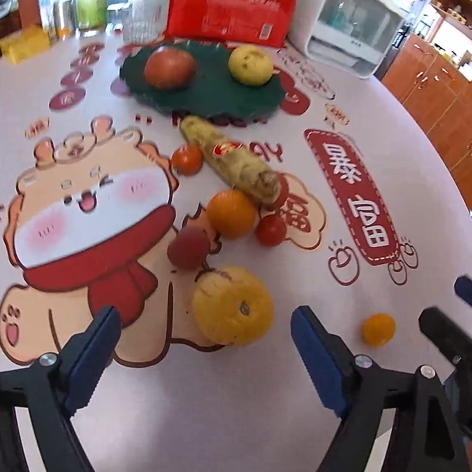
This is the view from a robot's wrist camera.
Suppose a depth sensor read the large yellow fruit near x=233, y=305 as exactly as far away as the red apple, and the reading for the red apple was accurate. Was the reading for the large yellow fruit near x=233, y=305 too low or too high?
Too high.
Cropping steadily from the left border, which object starts losing pixels first: the small orange fruit near x=378, y=329 or the banana?
The banana.
A lid slides in horizontally and hides the small orange fruit near x=378, y=329 only after hiding the banana. From which side of the image does it enter: right or left?
Left.
If motion from the yellow pear's position to the red apple's position continued one more equal step, would it end up to the left or right of the red apple?
Left.
If both were moved onto an empty tray, which would take up less of its surface, the small orange fruit near x=378, y=329 or the yellow pear?
The small orange fruit.
Listing them right to left as the camera sees them, which should I name first, the yellow pear or the red apple?
The yellow pear.
